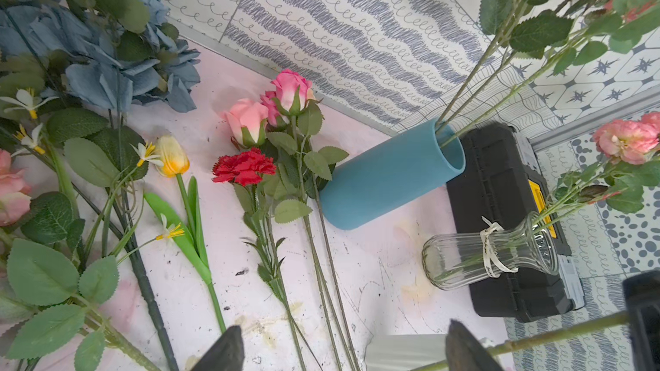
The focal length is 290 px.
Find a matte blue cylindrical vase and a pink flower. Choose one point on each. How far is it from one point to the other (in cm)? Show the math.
Matte blue cylindrical vase: at (399, 170), depth ≈ 36.3 cm
Pink flower: at (627, 140), depth ≈ 42.5 cm
Difference across the image ≈ 34.8 cm
Depth difference = 42.5 - 36.3 = 6.2 cm
Total distance = sqrt(difference across the image^2 + depth difference^2) = sqrt(34.8^2 + 6.2^2) = 35.3 cm
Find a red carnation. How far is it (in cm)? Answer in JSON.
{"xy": [243, 167], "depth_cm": 33.5}
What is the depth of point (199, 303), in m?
0.314
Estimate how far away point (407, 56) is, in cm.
52.0
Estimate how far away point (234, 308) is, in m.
0.335
